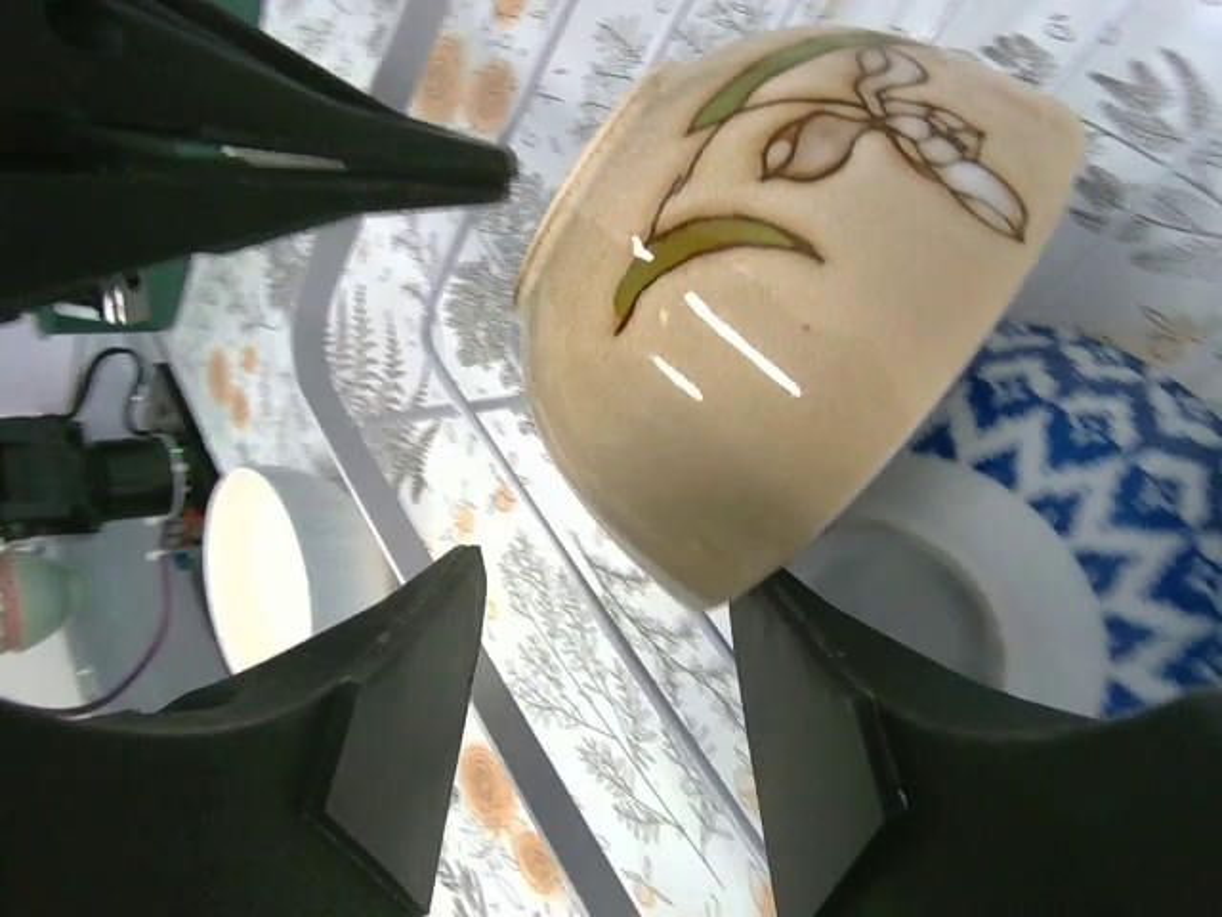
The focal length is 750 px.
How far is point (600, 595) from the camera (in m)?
0.294
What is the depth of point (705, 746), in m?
0.264
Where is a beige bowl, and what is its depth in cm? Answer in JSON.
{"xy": [808, 214], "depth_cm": 10.0}
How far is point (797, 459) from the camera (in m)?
0.100
